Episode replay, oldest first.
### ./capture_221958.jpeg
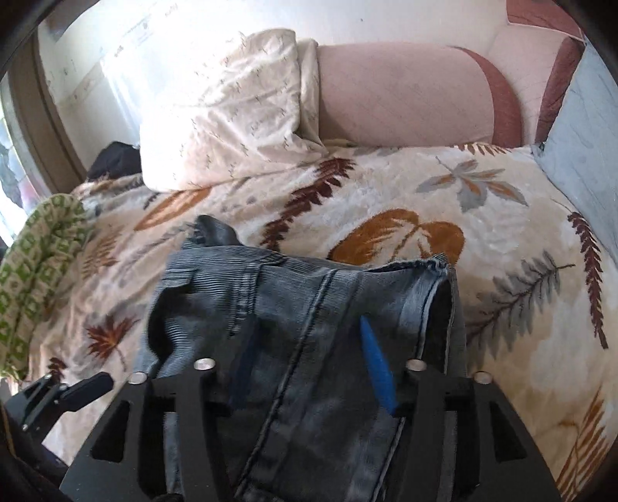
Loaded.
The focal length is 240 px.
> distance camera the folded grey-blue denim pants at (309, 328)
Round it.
Around 5 inches.
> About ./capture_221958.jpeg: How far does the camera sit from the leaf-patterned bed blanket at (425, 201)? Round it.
Around 10 inches.
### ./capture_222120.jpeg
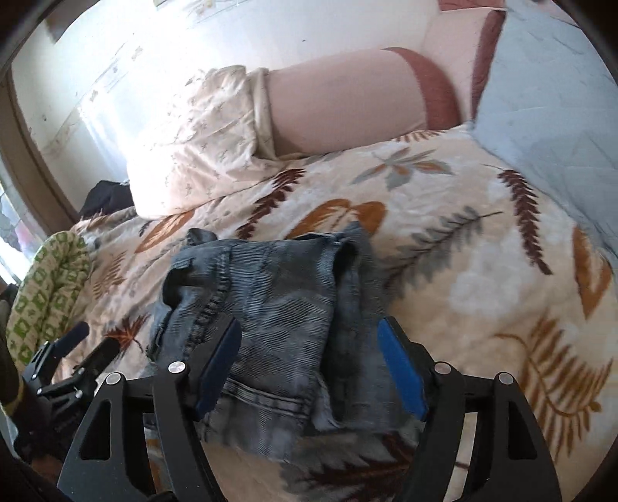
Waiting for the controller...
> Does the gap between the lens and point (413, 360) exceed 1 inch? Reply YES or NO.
YES.
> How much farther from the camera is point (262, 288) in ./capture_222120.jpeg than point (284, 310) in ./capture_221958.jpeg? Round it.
3 inches.
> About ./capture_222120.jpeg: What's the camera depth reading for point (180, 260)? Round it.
Around 9 inches.
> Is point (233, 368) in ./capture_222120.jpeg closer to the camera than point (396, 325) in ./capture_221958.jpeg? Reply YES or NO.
NO.
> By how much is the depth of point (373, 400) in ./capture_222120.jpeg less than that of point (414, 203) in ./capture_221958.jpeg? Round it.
4 inches.
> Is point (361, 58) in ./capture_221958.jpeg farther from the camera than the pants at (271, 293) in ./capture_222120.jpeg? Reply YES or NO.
YES.
